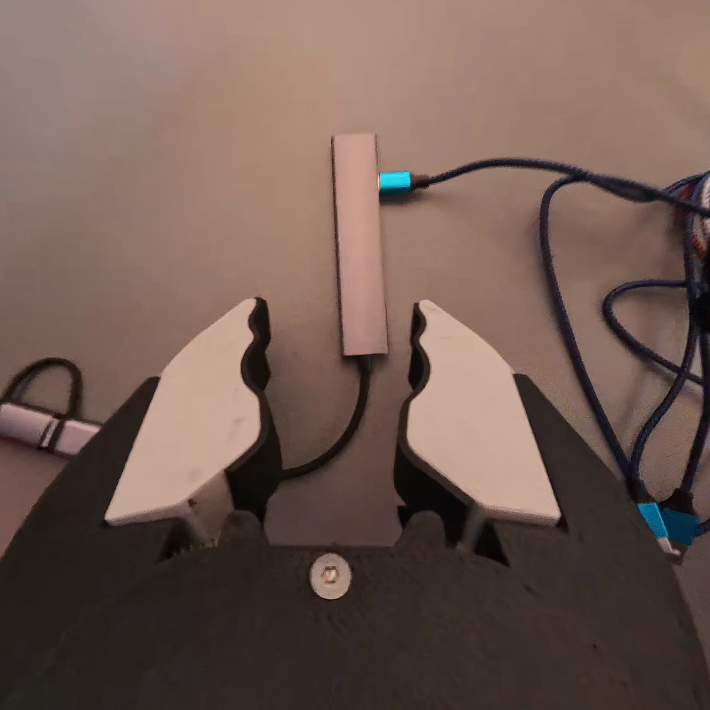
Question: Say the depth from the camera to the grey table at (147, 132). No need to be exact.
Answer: The grey table at (147, 132) sits about 16 cm away.

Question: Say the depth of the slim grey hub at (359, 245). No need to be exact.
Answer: The slim grey hub at (359, 245) sits about 16 cm away.

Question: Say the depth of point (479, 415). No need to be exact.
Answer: Point (479, 415) sits about 8 cm away.

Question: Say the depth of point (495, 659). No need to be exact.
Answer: Point (495, 659) sits about 5 cm away.

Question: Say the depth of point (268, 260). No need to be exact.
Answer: Point (268, 260) sits about 16 cm away.

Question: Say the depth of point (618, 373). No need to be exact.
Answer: Point (618, 373) sits about 18 cm away.

